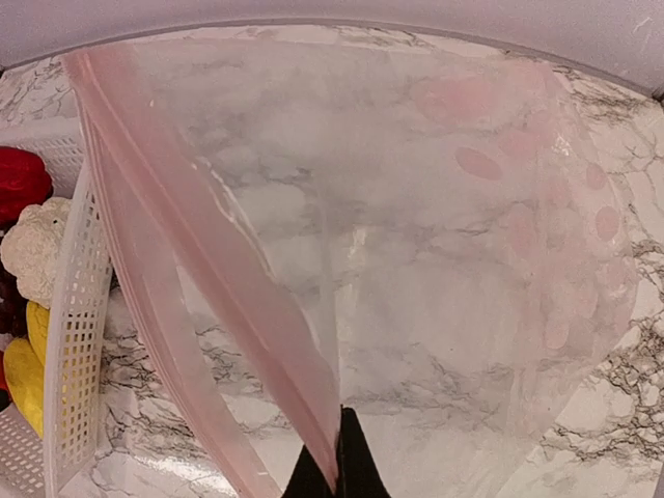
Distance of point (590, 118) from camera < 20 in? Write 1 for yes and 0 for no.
1
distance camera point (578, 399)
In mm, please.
242 mm
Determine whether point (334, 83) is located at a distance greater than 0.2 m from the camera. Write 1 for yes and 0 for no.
1
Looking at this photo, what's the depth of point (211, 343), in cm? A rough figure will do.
29 cm
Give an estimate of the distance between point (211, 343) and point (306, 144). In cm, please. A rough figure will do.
20 cm
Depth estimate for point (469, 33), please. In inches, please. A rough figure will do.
13 in
